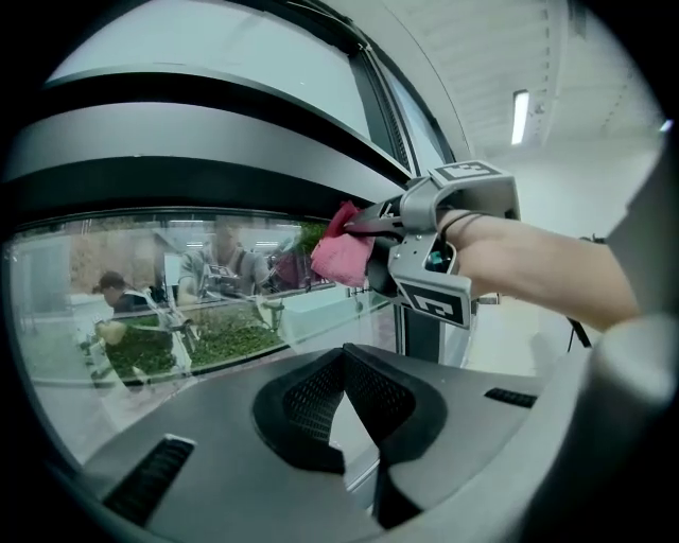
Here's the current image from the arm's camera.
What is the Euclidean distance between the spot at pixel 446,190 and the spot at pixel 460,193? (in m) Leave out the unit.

0.020

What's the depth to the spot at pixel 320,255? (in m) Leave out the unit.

0.182

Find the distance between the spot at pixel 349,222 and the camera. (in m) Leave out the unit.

0.202

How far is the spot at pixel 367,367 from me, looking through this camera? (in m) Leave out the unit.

0.078

